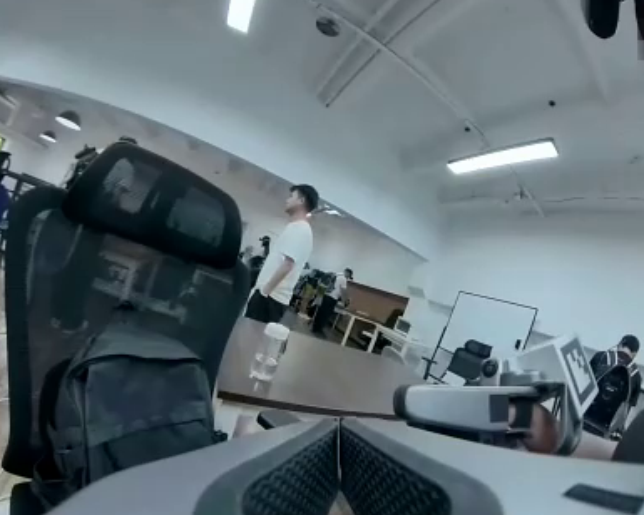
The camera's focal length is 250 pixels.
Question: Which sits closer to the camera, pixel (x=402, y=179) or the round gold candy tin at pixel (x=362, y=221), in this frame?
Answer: I can't answer that: there isn't a round gold candy tin in the photo.

Question: Between pixel (x=454, y=124) and pixel (x=403, y=281), how much farther out is the latter? Measure in meters.
Answer: Close to 1.71 m.

Question: is there a backpack here
(Y/N)
Answer: Y.

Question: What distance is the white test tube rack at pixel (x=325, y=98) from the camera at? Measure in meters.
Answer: There isn't a white test tube rack in this view.

Question: Point to a person, then give the depth in meters.
Answer: (x=293, y=248), 1.85 m

